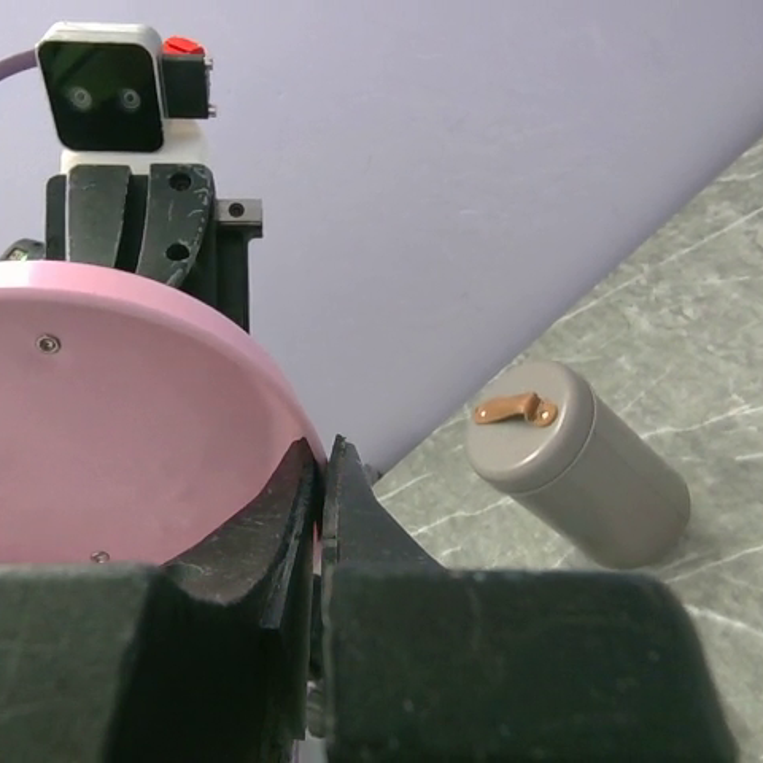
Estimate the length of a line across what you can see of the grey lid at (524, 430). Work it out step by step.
Real size ≈ 10.4 cm
Edge pixels: (480, 475), (580, 375)
Size in the image = sqrt((580 - 480)^2 + (475 - 375)^2) = 141 px
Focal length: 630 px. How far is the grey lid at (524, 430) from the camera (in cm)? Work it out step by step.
Depth = focal length * real size / size in the image = 630 * 10.4 / 141 = 46.5 cm
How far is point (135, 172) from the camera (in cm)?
24.6
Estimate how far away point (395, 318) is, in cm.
79.2
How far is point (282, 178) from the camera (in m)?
0.694
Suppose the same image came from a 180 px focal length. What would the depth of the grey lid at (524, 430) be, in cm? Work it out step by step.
Depth = focal length * real size / size in the image = 180 * 10.4 / 141 = 13.3 cm
